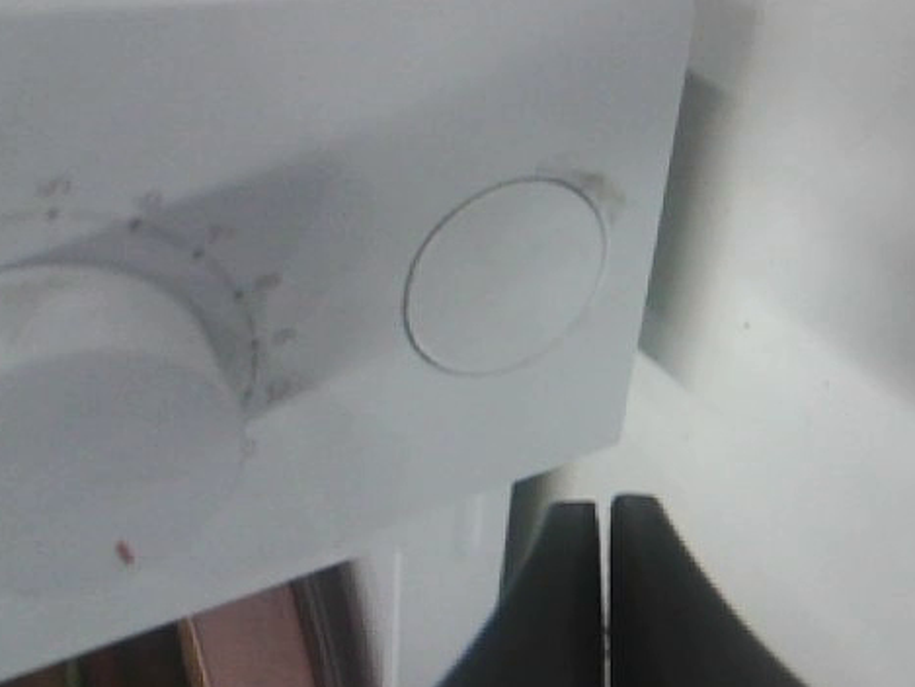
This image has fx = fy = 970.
Query: From the camera's view, which way should the round button @ (x=506, y=276) not be slid if it is meant to get closer to the dial sideways: left or right?
Result: Right.
Query: If objects are stored in an array ordered by image column, with index 0 at the left, which gets the last index: the round button @ (x=506, y=276) or the dial?
Result: The round button.
Query: If the photo is trimmed a little at a time from the bottom, which of the dial or the round button @ (x=506, y=276) gets cut off first?
Result: The dial.
